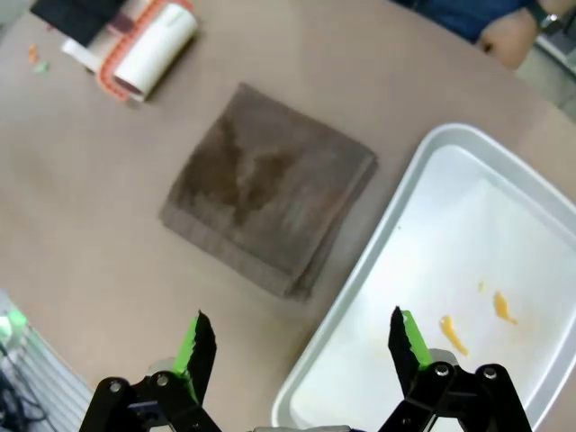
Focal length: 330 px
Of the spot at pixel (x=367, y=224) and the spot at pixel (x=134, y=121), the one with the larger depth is the spot at pixel (x=134, y=121).
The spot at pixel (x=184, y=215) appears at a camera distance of 34.0 cm.
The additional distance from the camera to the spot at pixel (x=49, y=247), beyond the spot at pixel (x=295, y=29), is 7.1 cm.
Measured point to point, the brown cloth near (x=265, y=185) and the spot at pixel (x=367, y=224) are 10.5 cm apart.
